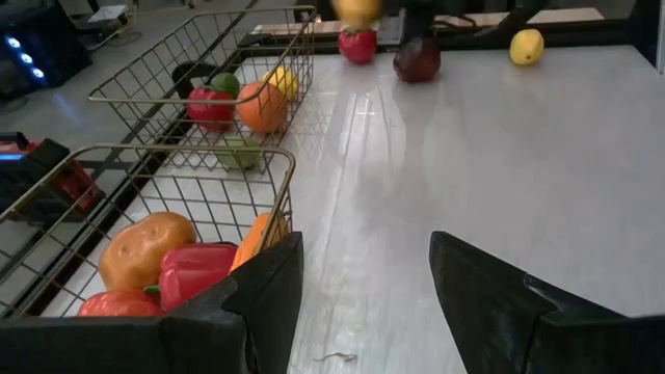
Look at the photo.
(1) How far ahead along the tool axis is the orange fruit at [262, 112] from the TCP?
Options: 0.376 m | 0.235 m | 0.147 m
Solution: 0.376 m
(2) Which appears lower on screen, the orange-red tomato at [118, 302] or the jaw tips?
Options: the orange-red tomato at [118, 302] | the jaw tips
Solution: the orange-red tomato at [118, 302]
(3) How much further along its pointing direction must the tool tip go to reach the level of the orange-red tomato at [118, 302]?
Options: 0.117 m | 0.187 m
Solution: 0.117 m
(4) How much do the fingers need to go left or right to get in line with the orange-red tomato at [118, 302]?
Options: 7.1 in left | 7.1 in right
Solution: 7.1 in left
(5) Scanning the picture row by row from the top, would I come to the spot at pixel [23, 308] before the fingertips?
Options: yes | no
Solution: no
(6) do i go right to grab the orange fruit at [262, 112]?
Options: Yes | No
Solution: No
